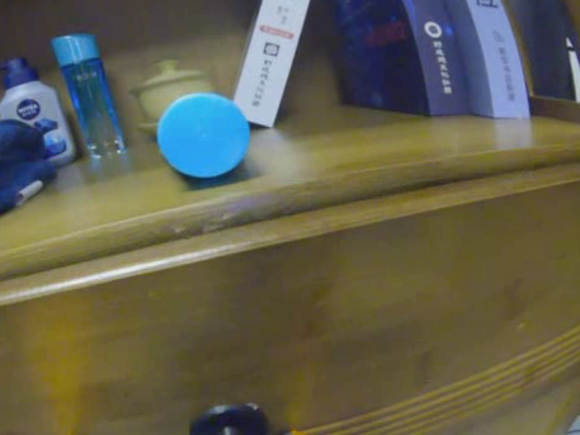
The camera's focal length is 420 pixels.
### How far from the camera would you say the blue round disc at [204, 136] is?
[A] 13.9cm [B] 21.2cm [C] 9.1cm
[A]

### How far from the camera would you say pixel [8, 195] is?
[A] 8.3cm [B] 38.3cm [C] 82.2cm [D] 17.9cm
[D]

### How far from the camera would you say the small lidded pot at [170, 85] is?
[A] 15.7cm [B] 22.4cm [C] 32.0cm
[C]

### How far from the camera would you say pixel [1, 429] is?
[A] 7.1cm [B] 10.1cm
[B]

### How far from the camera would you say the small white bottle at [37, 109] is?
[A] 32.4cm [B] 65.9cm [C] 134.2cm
[A]

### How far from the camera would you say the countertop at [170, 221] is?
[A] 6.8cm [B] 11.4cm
[B]

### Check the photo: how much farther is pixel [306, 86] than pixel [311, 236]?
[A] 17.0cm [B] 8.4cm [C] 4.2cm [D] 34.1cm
[D]

